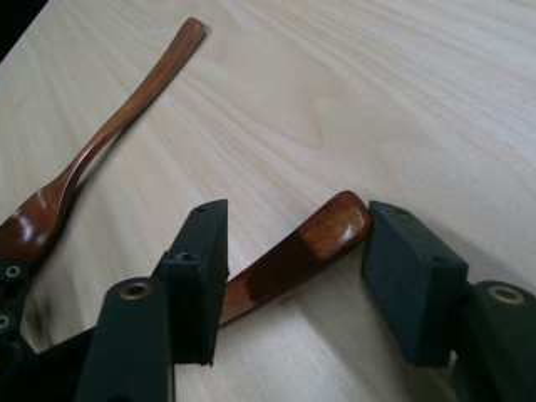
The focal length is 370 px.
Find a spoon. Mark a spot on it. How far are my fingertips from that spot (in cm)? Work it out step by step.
Where the fingertips would meet: pixel (289, 222), depth: about 11.2 cm
Spoon: pixel (334, 230), depth: about 9.1 cm
Forward = object depth - fingertip depth = 9.1 - 11.2 = -2.1 cm
Right of the fingertips: about 0.9 cm
Down from the fingertips: about 0.1 cm
Distance = sqrt(forward^2 + right^2 + down^2) = sqrt((-2.1)^2 + 0.9^2 + 0.1^2) = 2.3 cm
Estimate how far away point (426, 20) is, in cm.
13.0
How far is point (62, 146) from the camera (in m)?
0.233
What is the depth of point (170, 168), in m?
0.173
